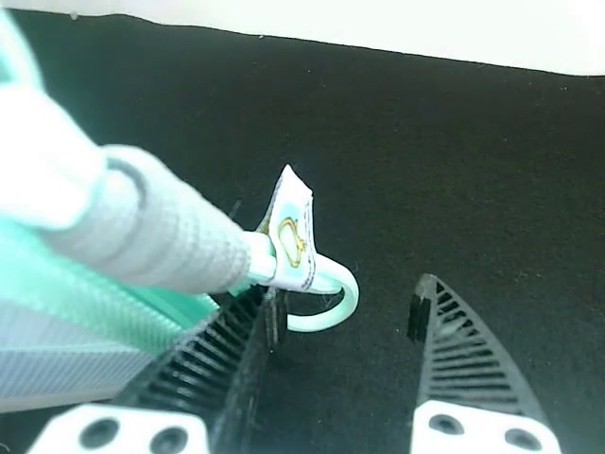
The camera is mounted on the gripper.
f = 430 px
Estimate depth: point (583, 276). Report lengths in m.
Approximately 0.218 m.
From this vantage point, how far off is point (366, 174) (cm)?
Approximately 26.5 cm.
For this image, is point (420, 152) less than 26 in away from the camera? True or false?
True.
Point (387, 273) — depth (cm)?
Approximately 22.0 cm.
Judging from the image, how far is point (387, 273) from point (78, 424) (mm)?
Approximately 166 mm.
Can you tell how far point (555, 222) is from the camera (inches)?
Approximately 9.5 in.
